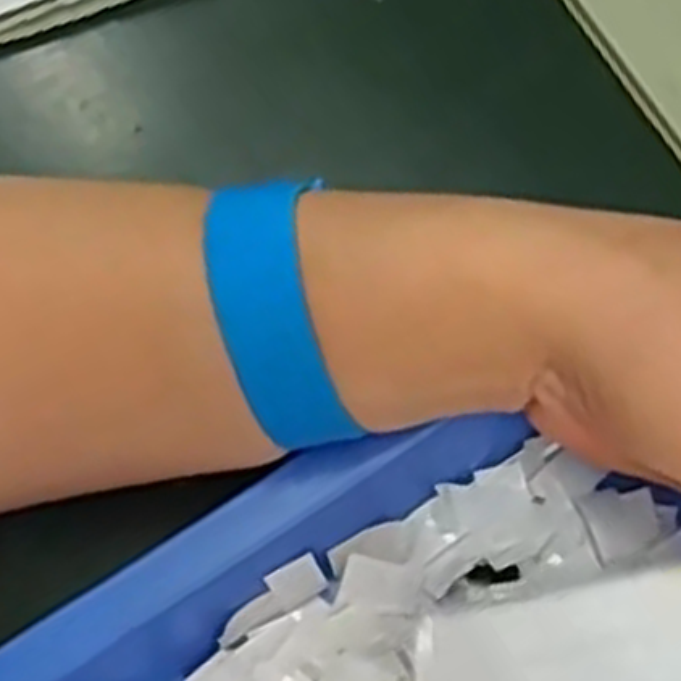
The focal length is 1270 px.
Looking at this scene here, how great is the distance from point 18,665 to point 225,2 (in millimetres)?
195

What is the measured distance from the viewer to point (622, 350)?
0.234 metres

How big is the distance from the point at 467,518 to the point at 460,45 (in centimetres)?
14.0

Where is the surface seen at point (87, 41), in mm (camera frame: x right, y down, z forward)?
(-71, -85, 375)

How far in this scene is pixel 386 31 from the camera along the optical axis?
1.216ft

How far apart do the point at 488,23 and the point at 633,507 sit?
147mm

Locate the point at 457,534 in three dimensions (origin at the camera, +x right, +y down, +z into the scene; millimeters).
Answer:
(29, 49, 315)

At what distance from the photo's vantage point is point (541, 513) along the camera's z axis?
31.7 cm

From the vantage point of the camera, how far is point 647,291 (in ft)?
0.769

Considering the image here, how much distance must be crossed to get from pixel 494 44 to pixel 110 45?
110 mm

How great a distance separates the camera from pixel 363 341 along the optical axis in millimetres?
262

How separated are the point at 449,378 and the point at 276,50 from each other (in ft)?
0.473

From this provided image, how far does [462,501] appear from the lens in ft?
1.045

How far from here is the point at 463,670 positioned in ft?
0.888

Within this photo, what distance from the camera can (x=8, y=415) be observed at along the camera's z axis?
0.274m

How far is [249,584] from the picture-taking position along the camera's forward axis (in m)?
0.303

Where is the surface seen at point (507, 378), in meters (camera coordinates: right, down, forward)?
(0.035, 0.008, 0.263)

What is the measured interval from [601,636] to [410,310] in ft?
0.260
